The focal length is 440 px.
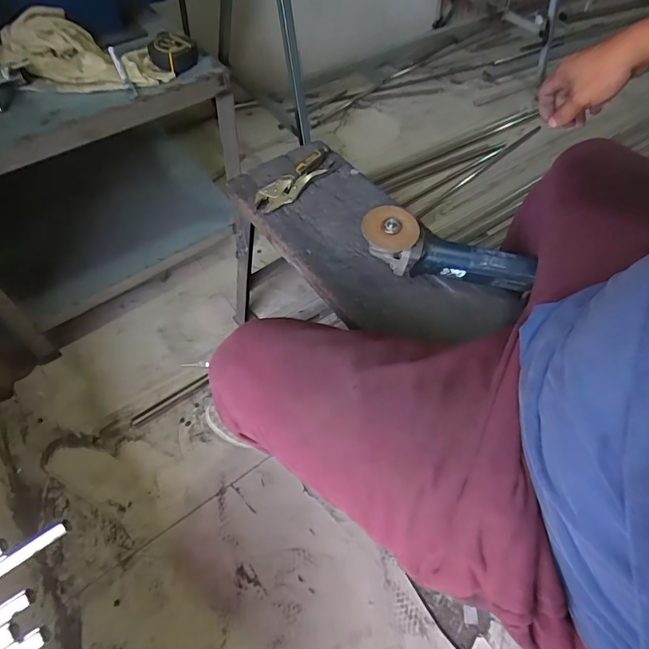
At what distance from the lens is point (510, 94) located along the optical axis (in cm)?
156.0

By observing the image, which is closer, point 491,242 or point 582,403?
point 582,403

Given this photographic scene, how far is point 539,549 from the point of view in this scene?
392 mm

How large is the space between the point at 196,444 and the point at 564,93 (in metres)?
0.936

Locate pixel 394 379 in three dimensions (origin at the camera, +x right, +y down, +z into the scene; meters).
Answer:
(0.072, 0.056, 0.463)

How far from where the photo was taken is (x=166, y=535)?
87.8 centimetres

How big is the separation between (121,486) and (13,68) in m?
0.803

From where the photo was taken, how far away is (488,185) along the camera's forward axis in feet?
4.604

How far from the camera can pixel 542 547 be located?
0.394 m

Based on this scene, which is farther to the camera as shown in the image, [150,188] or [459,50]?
[459,50]

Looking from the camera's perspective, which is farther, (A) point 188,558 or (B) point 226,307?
(B) point 226,307

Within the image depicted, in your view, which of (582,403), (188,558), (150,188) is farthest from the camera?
(150,188)

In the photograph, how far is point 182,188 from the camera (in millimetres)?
1160

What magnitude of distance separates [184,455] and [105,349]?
0.371m

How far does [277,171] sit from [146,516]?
29.56 inches

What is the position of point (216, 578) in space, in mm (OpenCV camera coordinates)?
(-206, 480, 847)

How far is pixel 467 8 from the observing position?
1.468 meters

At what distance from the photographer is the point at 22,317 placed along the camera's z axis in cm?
87.8

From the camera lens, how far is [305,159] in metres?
0.840

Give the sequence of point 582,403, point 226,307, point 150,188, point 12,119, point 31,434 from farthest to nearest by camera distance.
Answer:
point 226,307 > point 150,188 > point 31,434 > point 12,119 > point 582,403

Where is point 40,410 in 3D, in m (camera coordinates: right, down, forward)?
(-0.660, 0.199, 1.000)

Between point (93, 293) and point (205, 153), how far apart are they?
1.925 ft

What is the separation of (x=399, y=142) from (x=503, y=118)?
0.383 m
